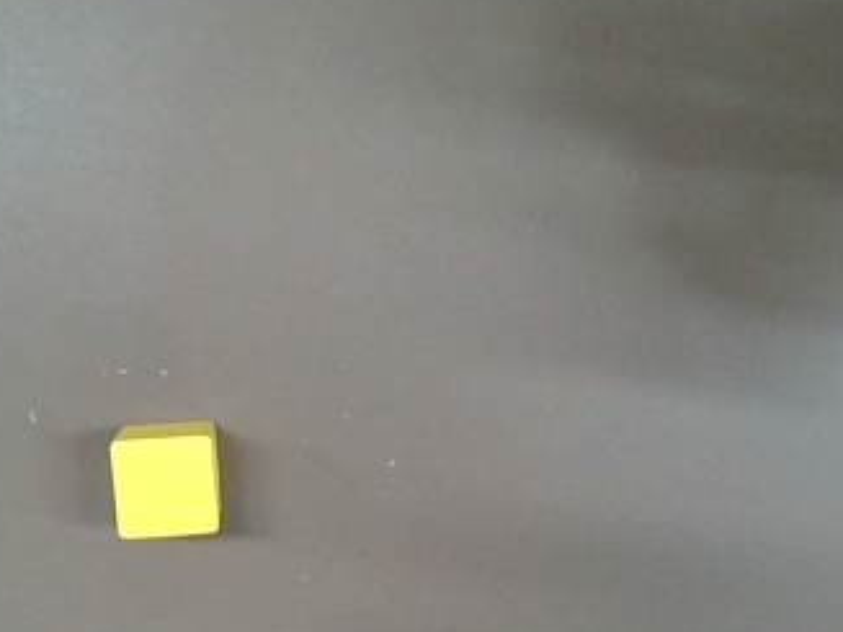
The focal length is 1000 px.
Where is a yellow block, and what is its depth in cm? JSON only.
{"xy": [168, 481], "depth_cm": 48.4}
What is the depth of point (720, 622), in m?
0.56
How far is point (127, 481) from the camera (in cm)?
48.3
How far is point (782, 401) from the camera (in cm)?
53.7
